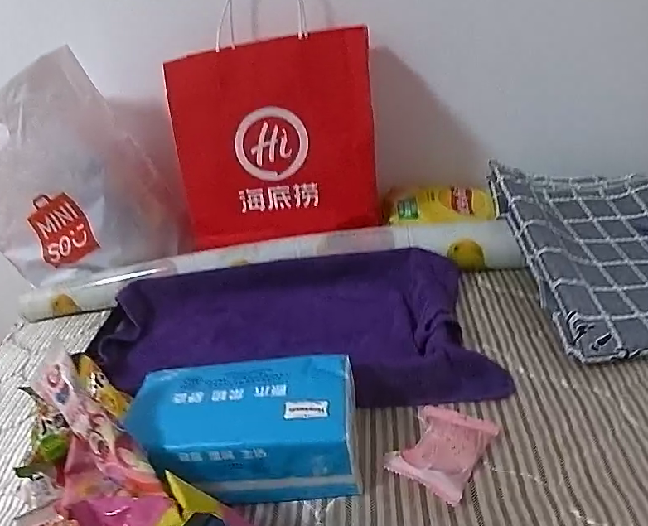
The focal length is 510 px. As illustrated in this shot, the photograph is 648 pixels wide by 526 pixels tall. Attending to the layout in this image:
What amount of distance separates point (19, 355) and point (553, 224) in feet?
2.098

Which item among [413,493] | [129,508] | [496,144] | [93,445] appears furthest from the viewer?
[496,144]

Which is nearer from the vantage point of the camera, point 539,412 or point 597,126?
point 539,412

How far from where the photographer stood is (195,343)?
49.1 centimetres

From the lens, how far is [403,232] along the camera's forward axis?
0.558 metres

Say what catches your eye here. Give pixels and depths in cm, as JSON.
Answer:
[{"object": "purple towel", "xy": [306, 311], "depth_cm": 50.7}, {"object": "small pink wrapped snack", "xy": [447, 448], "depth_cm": 29.9}, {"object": "blue tissue pack", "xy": [256, 423], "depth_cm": 29.0}, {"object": "yellow packet", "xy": [447, 204], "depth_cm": 63.1}, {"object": "checked cloth", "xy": [629, 262], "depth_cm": 45.7}, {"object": "red paper bag", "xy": [273, 137], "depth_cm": 56.1}]

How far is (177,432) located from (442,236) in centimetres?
36.1

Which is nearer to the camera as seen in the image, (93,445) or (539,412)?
(93,445)

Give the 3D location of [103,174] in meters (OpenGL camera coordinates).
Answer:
(-0.263, 0.114, -0.562)

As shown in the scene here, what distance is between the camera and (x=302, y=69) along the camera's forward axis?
1.710ft

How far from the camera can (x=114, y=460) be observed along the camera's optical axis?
0.261 metres

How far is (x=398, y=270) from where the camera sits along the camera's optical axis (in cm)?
53.2

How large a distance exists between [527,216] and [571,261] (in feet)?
0.240

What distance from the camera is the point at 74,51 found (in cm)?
62.2

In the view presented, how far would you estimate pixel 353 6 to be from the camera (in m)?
0.585

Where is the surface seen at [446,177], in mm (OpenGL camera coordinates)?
(161, 119, -677)

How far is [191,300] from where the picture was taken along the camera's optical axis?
1.840 ft

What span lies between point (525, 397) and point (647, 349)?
4.71 inches
